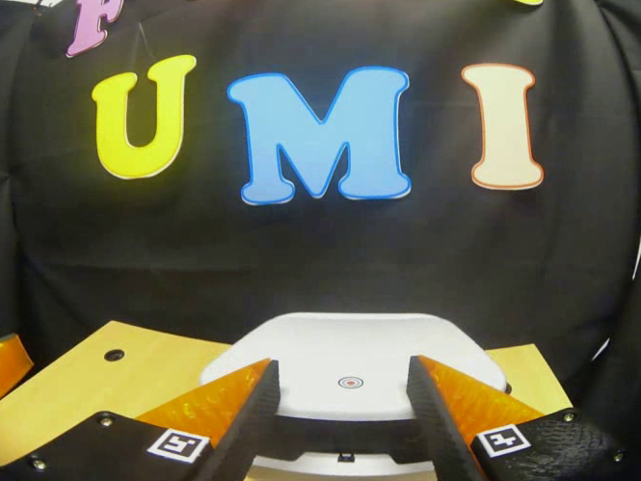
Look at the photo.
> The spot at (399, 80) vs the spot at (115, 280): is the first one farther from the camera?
no
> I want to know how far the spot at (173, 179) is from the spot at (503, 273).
approx. 72.9 cm
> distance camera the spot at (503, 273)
approx. 57.6 cm
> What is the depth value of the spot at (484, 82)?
approx. 46.5 cm
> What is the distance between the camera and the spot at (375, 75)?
approx. 49.0 cm
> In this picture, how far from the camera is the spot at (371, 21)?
approx. 45.3 cm
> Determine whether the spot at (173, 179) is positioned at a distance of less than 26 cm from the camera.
no
